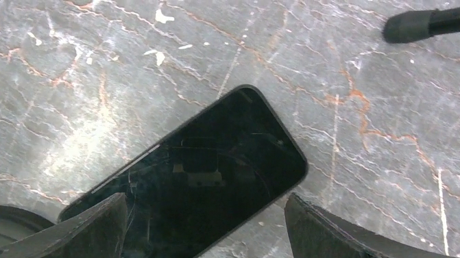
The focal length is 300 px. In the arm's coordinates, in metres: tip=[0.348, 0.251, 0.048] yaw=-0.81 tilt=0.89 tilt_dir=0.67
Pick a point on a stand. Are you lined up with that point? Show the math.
Stand: pixel (410, 27)
Where the gripper would land if lowered vertically: (200, 192)
Gap right in the image ≈ 0.125 m
Gap up in the image ≈ 0.099 m
Image right, in the arm's axes = (cos(yaw), sin(yaw)) = (cos(-0.81), sin(-0.81)) = (0.689, -0.724)
Image up, in the arm's axes = (-sin(yaw), cos(yaw)) = (0.724, 0.689)
Move = gap right · image right + gap up · image up = 0.125 · (0.689, -0.724) + 0.099 · (0.724, 0.689) = (0.158, -0.022) m
Goal = tip + move = (0.348, 0.251) + (0.158, -0.022) = (0.506, 0.229) m
Length of the move = √(0.158² + (-0.022)²) = 0.160 m
Lined up (within 0.02 m)? 0.160 ≥ 0.02, so no
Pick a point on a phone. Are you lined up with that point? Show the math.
Phone: pixel (227, 163)
Where the gripper would land if lowered vertically: (200, 192)
Gap right in the image ≈ 0.017 m
Gap up in the image ≈ 0.018 m
Image right, in the arm's axes = (cos(yaw), sin(yaw)) = (cos(-0.81), sin(-0.81)) = (0.689, -0.724)
Image up, in the arm's axes = (-sin(yaw), cos(yaw)) = (0.724, 0.689)
Move = gap right · image right + gap up · image up = 0.017 · (0.689, -0.724) + 0.018 · (0.724, 0.689) = (0.025, 0.000) m
Goal = tip + move = (0.348, 0.251) + (0.025, 0.000) = (0.373, 0.251) m
Length of the move = √(0.025² + 0.000²) = 0.025 m
Lined up (within 0.02 m)? 0.025 ≥ 0.02, so no
